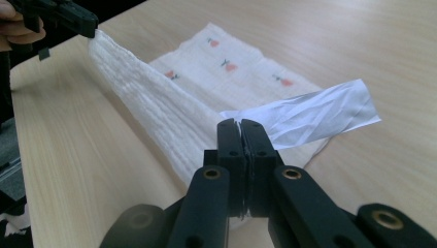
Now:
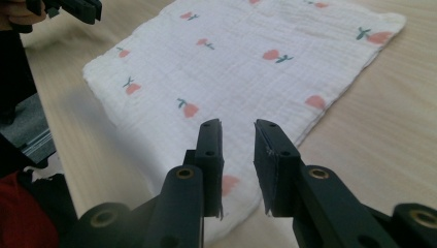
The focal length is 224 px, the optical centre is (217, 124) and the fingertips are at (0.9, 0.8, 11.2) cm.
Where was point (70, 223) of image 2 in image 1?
out of view
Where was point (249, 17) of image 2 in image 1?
[224, 85]
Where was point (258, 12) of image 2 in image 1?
[231, 81]
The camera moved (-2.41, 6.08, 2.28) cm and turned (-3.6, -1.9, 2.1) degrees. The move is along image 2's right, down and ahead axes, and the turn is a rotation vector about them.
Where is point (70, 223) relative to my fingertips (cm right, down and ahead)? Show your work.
In image 1: out of view, so can't triangulate
Estimated depth: about 23.7 cm
Right of the camera: about -15.7 cm
Down from the camera: about 10.6 cm
From the fingertips = (right, down, depth) - fingertips = (-15.7, 10.6, 23.7) - (0.9, 0.8, 11.2) = (-16.6, 9.8, 12.5) cm
If I closed now, would that point be between the fingertips? no
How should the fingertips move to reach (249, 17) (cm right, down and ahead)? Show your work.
In image 1: (224, 85)
Lens distortion: small
With the camera's turn undone = (224, 85) rotated by (3.6, 1.9, -2.1) degrees = (230, 70)
Shift in y = 70 - 17 = 53 px
Pixels from centre = 70 - 124 = -54 px
Depth = (focal length * move down - pixels from centre * move ahead) / shift = (224 * 6.08 - (-54) * 2.28) / 53 = (1361.92 - (-123.12)) / 53 = 1485.04 / 53 = 28.0 cm
Right of the camera = (x - centre x) * depth / focal length = (249 - 217) * 28.0 / 224 = 4.0 cm
Down from the camera = (y - centre y) * depth / focal length = (17 - 124) * 28.0 / 224 = -13.4 cm
From the fingertips = (right, down, depth) - fingertips = (4.0, -13.4, 28.0) - (0.9, 0.8, 11.2) = (3.1, -14.2, 16.8) cm
If I closed now, would that point be between the fingertips? no
